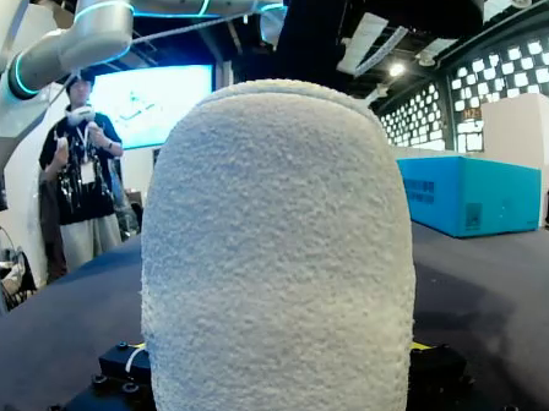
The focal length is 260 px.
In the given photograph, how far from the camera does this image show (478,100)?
4.112 meters

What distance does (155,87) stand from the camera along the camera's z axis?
171.4 cm

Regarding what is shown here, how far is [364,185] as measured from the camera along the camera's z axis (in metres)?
0.049

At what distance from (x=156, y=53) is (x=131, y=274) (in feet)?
19.853

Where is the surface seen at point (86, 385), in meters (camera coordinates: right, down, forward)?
(-0.121, 0.106, 0.098)

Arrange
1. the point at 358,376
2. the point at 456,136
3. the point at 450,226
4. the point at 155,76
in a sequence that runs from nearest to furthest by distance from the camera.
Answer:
1. the point at 358,376
2. the point at 450,226
3. the point at 155,76
4. the point at 456,136

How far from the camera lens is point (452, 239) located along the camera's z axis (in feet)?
1.178

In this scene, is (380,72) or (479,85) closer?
(479,85)

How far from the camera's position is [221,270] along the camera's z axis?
0.150ft

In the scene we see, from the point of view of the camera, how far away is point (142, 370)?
6.0cm

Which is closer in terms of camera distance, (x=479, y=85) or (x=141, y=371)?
(x=141, y=371)

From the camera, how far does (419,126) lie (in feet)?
20.358

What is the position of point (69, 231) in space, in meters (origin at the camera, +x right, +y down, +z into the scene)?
(-1.109, 0.098, 1.064)

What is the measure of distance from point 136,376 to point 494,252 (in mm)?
424

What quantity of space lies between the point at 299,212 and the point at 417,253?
1.086ft

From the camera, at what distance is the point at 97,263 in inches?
13.74

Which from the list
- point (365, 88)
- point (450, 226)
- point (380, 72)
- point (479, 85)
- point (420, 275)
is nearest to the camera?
point (420, 275)

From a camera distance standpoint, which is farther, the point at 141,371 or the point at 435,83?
the point at 435,83

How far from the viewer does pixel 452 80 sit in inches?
188.61

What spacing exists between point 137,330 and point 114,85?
2.134m

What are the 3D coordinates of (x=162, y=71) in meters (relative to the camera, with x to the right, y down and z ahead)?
(-0.881, -1.086, 1.712)

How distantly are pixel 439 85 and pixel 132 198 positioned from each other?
7.347 m

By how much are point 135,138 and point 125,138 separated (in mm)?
81
